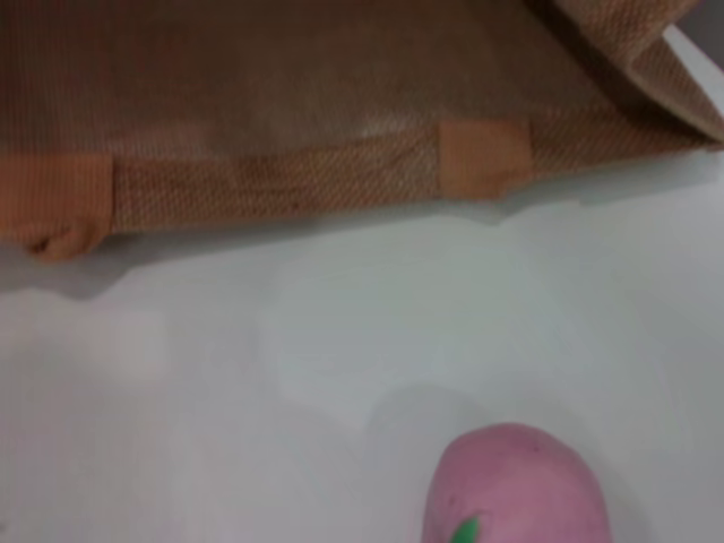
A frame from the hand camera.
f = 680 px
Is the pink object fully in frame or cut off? Cut off by the bottom edge
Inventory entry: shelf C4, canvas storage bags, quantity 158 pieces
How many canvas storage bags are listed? 158 pieces
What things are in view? Brown woven fabric item, pink rounded object, white surface
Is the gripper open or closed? The gripper's fingers can't be seen clearly, so it isn't possible to tell.
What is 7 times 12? 84
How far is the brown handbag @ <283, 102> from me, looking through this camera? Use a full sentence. The brown handbag @ <283, 102> appears at a camera distance of 26.2 cm.
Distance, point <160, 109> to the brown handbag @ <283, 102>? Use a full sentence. Taking depth into account, point <160, 109> and the brown handbag @ <283, 102> are 4.5 cm apart.
